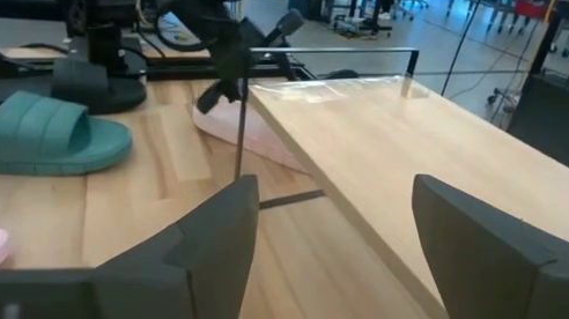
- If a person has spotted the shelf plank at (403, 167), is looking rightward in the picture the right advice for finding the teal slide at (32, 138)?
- no
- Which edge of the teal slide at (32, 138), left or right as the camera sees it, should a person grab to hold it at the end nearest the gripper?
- right
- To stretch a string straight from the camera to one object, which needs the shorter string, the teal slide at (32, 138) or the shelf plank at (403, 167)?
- the shelf plank
